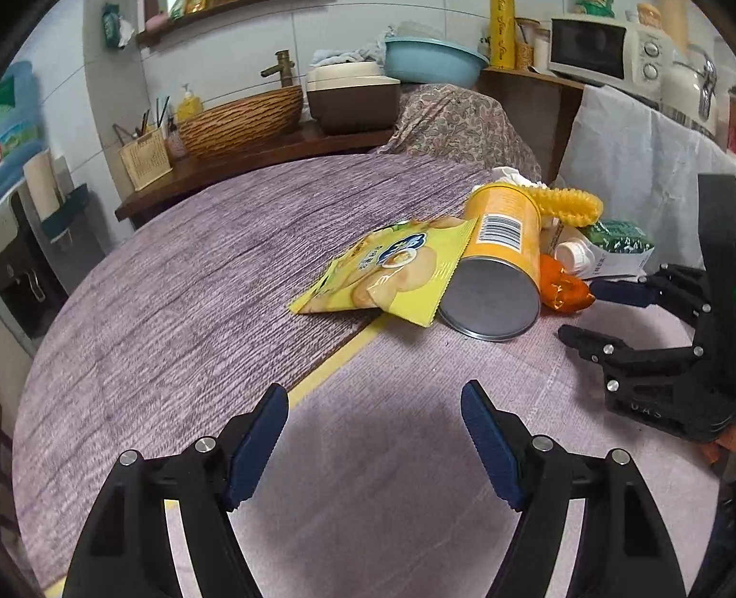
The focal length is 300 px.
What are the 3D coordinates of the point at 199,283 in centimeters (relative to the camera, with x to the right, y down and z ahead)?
(-16.2, -1.6, 25.0)

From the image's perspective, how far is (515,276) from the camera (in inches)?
5.70

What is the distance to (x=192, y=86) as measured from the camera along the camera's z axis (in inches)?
28.39

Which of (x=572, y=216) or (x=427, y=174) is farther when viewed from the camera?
(x=427, y=174)

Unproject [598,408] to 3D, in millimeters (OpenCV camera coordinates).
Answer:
(149, 70, 137)

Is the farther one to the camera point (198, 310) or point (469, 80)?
point (469, 80)

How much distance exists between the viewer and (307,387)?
17.0 cm

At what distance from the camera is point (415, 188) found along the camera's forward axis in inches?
14.00

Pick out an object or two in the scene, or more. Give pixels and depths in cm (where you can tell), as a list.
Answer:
- blue basin (432, 59): 59.8 cm
- wicker basket (240, 116): 56.2 cm
- yellow snack bag (388, 274): 16.4 cm
- yellow chip can (503, 255): 14.5 cm
- microwave (608, 50)
- brown box (354, 102): 56.8 cm

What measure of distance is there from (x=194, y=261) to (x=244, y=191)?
173 millimetres

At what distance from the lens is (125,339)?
204 mm

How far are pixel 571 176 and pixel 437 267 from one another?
746 mm

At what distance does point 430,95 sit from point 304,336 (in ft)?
2.410

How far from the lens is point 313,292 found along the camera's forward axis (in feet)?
0.735

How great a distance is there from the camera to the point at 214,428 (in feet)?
0.493

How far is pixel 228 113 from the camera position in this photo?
21.39 inches

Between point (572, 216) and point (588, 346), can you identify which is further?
point (572, 216)

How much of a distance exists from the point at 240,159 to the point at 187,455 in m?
0.711
